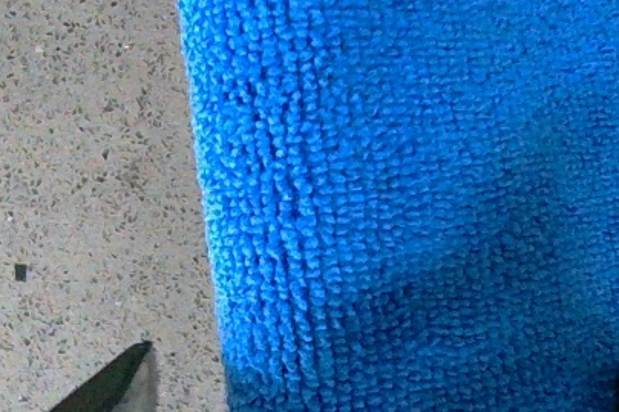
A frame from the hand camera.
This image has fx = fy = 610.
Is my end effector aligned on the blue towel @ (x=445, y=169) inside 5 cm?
Yes
